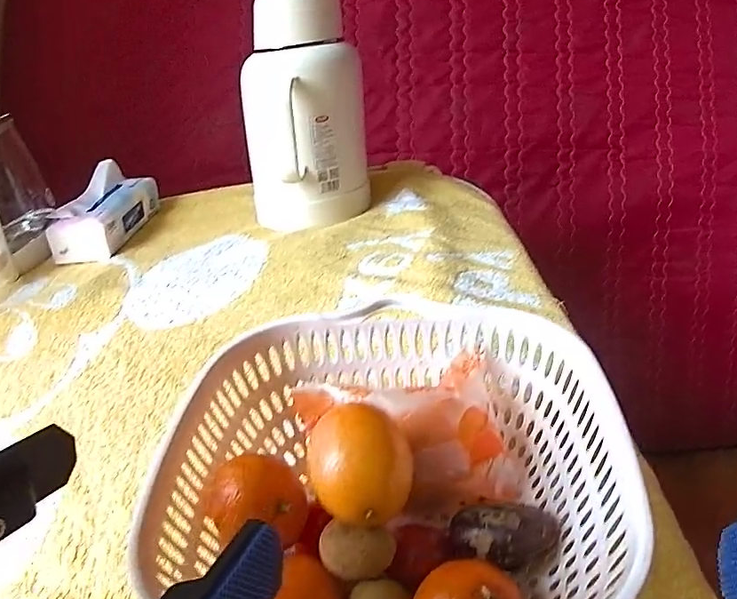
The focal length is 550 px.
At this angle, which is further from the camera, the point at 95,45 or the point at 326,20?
the point at 95,45

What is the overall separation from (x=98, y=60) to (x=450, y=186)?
2.999ft

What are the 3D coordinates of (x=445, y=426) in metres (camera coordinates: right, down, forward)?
(0.030, 0.050, 0.211)

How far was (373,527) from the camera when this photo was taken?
0.606ft

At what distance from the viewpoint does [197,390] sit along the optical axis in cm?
22.0

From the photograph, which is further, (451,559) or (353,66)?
(353,66)

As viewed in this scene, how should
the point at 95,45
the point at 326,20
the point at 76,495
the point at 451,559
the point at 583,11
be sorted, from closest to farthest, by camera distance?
the point at 451,559 < the point at 76,495 < the point at 326,20 < the point at 583,11 < the point at 95,45

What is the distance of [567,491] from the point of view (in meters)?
0.198

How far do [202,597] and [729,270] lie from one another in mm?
1196

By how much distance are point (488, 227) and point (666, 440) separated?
88.6cm

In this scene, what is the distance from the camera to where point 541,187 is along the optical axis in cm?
99.7

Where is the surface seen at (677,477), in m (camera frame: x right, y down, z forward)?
(0.689, 0.396, 1.038)

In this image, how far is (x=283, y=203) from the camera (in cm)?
54.6

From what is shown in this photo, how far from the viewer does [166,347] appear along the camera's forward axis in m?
0.391

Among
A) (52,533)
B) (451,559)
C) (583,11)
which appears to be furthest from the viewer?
(583,11)

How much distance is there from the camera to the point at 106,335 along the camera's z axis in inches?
16.58

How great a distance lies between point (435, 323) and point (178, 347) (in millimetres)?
223

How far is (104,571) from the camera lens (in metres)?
0.224

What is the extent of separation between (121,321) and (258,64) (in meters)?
0.268

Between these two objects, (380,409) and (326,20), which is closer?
(380,409)

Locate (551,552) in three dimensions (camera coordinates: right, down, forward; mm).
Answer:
(70, 100, 190)

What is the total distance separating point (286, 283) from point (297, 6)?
0.267m

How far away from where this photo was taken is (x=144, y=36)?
3.301ft
